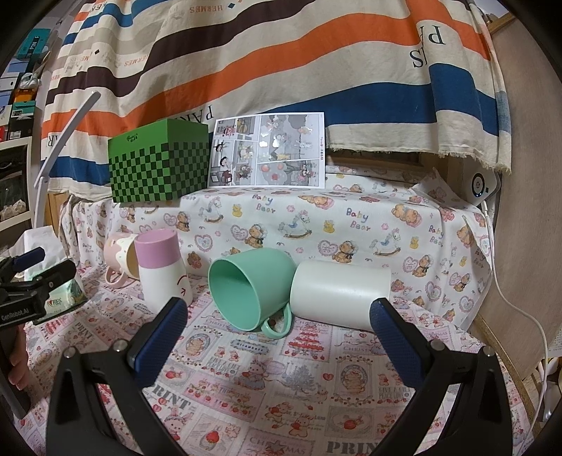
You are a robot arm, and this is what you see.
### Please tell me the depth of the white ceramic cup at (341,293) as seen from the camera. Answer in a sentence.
The camera sees the white ceramic cup at (341,293) at a depth of 0.221 m.

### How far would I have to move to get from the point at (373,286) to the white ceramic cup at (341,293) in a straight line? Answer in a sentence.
A string stretched from the point at (373,286) to the white ceramic cup at (341,293) would measure 0.036 m.

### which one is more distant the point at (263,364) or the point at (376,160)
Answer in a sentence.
Between the point at (263,364) and the point at (376,160), the one lying at greater depth is the point at (376,160).

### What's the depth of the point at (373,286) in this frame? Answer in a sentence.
Relative to the camera, the point at (373,286) sits at a depth of 0.207 m.

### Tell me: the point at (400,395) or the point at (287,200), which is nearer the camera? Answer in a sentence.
Of the two, the point at (400,395) and the point at (287,200), the one nearest the camera is the point at (400,395).

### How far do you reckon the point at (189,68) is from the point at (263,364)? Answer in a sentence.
The straight-line distance between the point at (189,68) and the point at (263,364) is 0.515 m.

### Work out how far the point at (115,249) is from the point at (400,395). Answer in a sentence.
Going straight from the point at (115,249) to the point at (400,395) covers 0.458 m.

